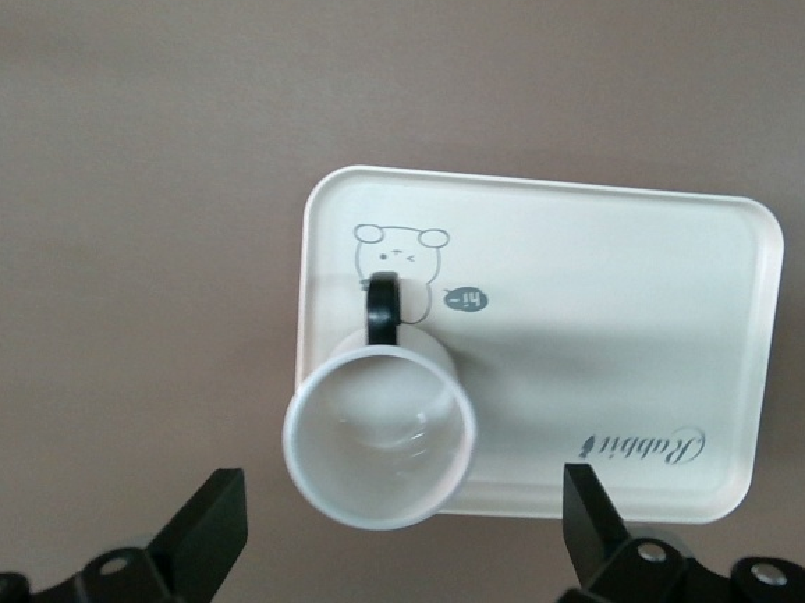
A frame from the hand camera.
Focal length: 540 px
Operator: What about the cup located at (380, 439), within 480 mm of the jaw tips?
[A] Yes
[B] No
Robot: [A] Yes
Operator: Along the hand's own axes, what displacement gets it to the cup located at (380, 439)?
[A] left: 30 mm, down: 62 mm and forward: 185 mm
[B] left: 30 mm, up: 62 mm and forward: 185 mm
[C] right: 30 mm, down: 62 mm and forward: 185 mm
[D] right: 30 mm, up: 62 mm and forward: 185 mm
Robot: [A] left: 30 mm, down: 62 mm and forward: 185 mm
